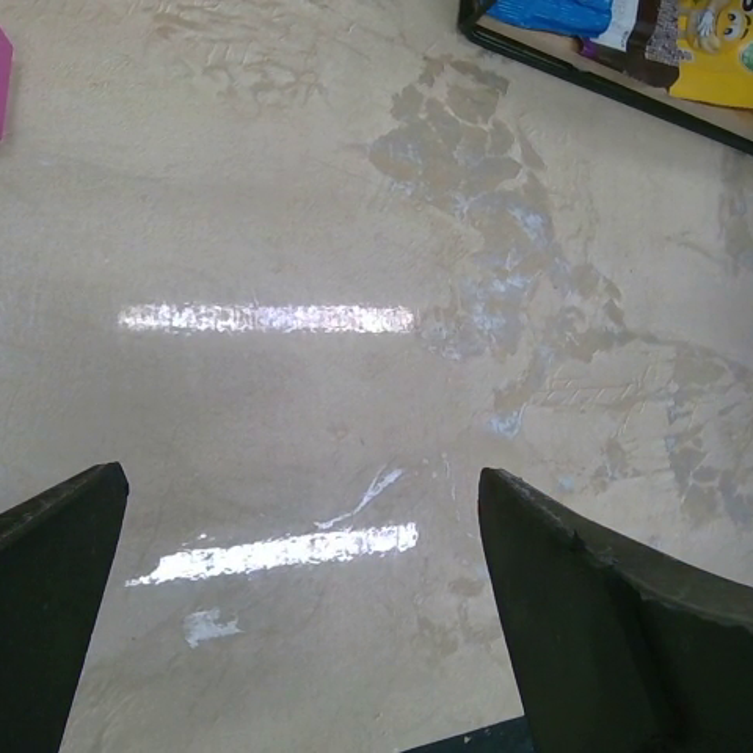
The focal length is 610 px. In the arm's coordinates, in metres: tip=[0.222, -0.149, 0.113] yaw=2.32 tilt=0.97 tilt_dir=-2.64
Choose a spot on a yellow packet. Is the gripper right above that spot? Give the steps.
Yellow packet: at (725, 35)
Going straight down, the gripper lands at: (221, 463)
Gap right in the picture ≈ 0.261 m
Gap up in the picture ≈ 0.226 m
Picture right, in the arm's axes = (cos(yaw), sin(yaw)) = (cos(2.32), sin(2.32)) = (-0.681, 0.732)
Picture up, in the arm's axes = (-sin(yaw), cos(yaw)) = (-0.732, -0.681)
Move = gap right × picture right + gap up × picture up = 0.261 × (-0.681, 0.732) + 0.226 × (-0.732, -0.681) = (-0.343, 0.037) m
Target = tip + move = (0.222, -0.149) + (-0.343, 0.037) = (-0.121, -0.112) m
Distance to move = √((-0.343)² + 0.037²) = 0.345 m
Lined up (within 0.02 m)? 0.345 ≥ 0.02, so no
